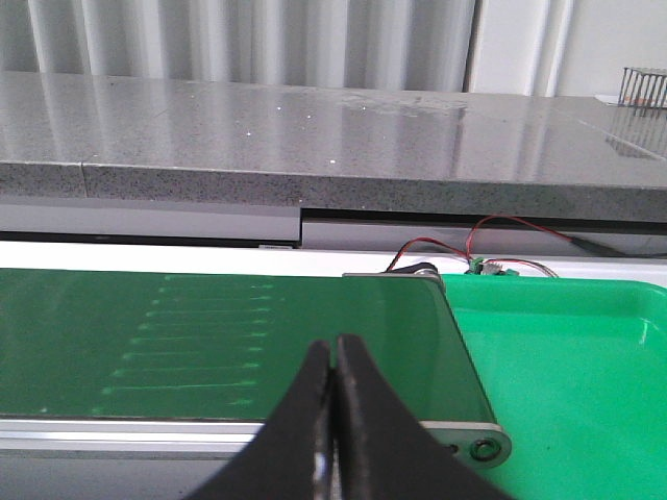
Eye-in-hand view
### Is the separation between the spot at (x=416, y=245) and the camera under 40 in? Return a boolean.
True

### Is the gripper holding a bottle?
No, it isn't.

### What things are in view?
Green surfaces, grey slab, wires, dark gripper

### distance from camera to the green tray located at (x=563, y=366)?
15.8 in.

### Give the depth of the spot at (x=296, y=255) relative to the camera.
21.8 in.

### Check which of the belt located at (x=208, y=344) and the spot at (x=353, y=361) is farther from the camera.
The belt located at (x=208, y=344).

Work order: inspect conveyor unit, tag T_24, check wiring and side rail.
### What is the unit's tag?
T_24

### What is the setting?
It looks like a workstation with flat green surfaces in front of a speckled grey slab.

